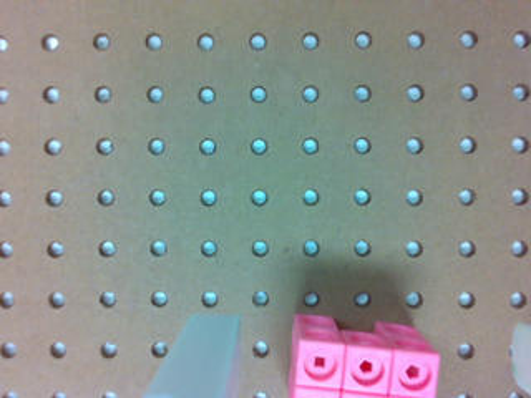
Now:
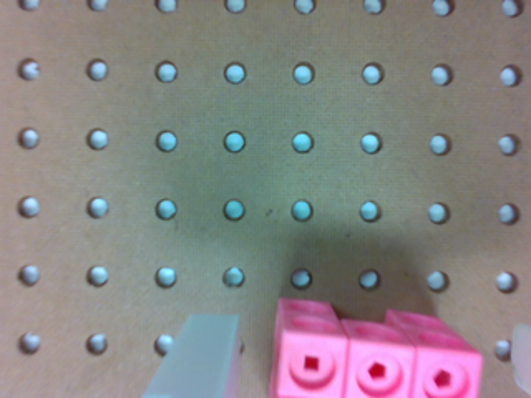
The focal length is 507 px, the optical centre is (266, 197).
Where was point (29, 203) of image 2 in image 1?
[107, 245]
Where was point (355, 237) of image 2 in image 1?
[351, 268]
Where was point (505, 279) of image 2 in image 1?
[465, 297]
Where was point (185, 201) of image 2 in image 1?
[223, 242]
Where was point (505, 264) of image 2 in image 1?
[465, 286]
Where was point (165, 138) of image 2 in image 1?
[207, 195]
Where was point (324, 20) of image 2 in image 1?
[325, 106]
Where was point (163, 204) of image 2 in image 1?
[206, 245]
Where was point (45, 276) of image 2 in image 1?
[120, 299]
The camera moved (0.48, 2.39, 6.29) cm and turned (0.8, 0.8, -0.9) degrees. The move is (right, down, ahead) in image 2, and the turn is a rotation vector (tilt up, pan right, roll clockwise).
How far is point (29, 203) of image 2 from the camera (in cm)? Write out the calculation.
Match in image 1: (107, 245)
Lens distortion: small
Corrected for the turn = (107, 245) rotated by (-0.8, -0.8, 0.9) degrees = (98, 250)
Parallax in x = 98 - 29 = 69 px
Pixels from centre = 98 - 266 = -168 px
Depth = (focal length × move right - pixels from centre × move ahead) / parallax = (507 × 0.48 - (-168) × 6.29) / 69 = (243.36 - (-1056.72)) / 69 = 1300.08 / 69 = 18.8 cm
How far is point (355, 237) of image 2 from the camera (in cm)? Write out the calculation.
Match in image 1: (351, 268)
Lens distortion: small
Corrected for the turn = (351, 268) rotated by (-0.8, -0.8, 0.9) degrees = (343, 276)
Parallax in y = 276 - 237 = 39 px
Pixels from centre = 276 - 197 = 79 px
Depth = (focal length × move down - pixels from centre × move ahead) / parallax = (507 × 2.39 - 79 × 6.29) / 39 = (1211.73 - 496.91) / 39 = 714.82 / 39 = 18.3 cm
